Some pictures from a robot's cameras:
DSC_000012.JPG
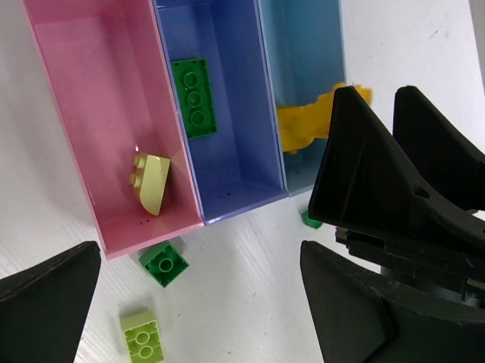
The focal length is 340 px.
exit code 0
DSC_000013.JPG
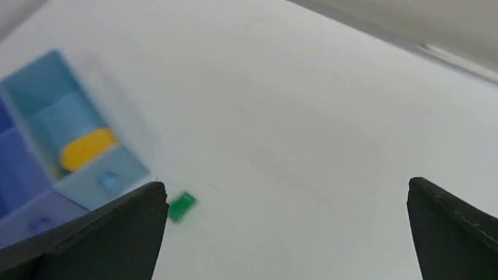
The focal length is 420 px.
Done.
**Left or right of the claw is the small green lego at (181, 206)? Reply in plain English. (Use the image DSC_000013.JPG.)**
Left, that's it.

